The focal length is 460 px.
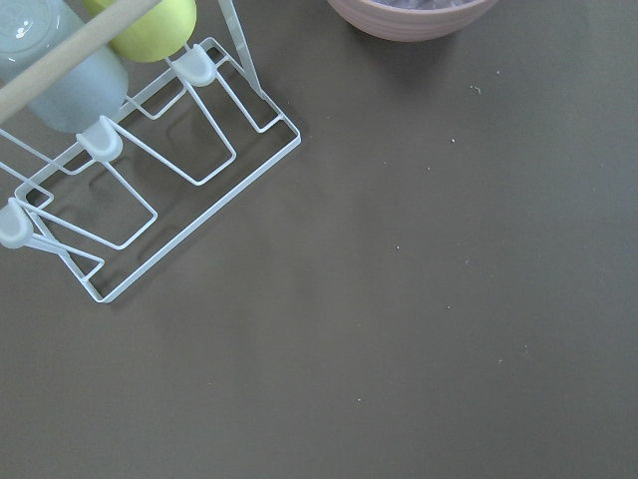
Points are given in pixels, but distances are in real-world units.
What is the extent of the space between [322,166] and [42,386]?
308mm

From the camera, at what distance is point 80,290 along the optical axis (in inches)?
16.04

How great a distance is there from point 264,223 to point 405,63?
0.199 m

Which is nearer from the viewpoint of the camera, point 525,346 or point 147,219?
point 525,346

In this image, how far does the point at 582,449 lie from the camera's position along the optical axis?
1.230ft

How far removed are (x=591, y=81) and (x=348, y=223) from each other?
0.261m

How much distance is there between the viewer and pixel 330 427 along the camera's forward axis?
0.383 meters

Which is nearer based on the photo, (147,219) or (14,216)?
(14,216)

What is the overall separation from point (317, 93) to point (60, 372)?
1.100 feet

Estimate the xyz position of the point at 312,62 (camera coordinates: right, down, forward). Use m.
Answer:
(-0.007, -0.169, 0.436)

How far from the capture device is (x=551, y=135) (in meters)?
0.418

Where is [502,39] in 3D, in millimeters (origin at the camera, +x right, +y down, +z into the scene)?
(172, -190, 435)

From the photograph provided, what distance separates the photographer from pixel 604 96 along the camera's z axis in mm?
423

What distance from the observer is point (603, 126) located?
1.373 ft

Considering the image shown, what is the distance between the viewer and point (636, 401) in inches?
14.94

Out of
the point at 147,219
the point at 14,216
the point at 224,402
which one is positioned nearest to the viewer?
the point at 14,216

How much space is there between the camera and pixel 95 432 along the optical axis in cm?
38.8

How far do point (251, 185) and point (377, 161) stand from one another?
0.115m

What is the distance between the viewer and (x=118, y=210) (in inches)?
16.44

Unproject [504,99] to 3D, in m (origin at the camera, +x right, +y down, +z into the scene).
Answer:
(0.170, -0.131, 0.425)

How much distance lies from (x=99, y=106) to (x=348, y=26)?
241 mm

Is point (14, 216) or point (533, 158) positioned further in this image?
point (533, 158)

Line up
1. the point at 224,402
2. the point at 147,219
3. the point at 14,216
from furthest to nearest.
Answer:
1. the point at 147,219
2. the point at 224,402
3. the point at 14,216
